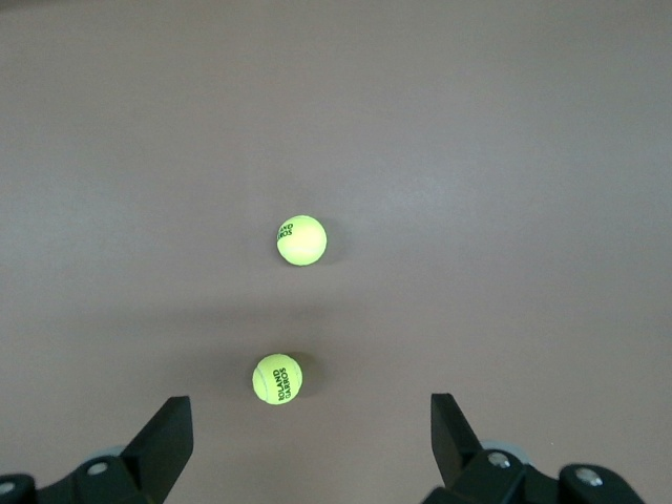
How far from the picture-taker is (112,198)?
597 millimetres

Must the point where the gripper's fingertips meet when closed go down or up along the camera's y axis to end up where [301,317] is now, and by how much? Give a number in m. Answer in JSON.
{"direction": "down", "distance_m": 0.034}

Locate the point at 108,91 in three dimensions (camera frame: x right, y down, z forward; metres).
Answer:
(-0.338, -0.238, 0.592)

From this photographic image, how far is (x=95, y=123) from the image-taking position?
59.4 cm

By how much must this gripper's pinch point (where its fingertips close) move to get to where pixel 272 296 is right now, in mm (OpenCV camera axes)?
(-86, 3, 433)

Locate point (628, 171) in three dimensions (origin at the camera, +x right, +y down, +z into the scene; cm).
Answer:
(41.7, -11.8, 57.8)

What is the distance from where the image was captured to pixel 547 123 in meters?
0.58

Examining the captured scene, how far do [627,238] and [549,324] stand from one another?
16.7 centimetres

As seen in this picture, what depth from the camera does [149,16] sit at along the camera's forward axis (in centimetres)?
58.8

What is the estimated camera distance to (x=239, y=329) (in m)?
0.60

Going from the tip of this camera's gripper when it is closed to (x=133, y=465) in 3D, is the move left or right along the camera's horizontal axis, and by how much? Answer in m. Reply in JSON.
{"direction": "left", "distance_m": 0.046}

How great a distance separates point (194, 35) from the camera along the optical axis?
58.7 cm

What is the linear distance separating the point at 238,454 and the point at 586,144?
26.84 inches

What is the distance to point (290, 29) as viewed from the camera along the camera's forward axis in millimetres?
583

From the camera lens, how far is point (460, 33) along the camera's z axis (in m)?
0.58

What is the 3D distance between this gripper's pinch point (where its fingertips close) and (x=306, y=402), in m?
0.47

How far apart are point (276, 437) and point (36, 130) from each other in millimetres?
578

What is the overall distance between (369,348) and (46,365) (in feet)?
1.59

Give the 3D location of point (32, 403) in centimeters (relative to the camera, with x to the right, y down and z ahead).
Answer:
(-46.3, 22.7, 60.8)

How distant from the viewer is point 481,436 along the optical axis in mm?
595

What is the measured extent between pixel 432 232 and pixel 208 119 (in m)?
0.36

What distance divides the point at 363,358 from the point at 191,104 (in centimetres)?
44.9
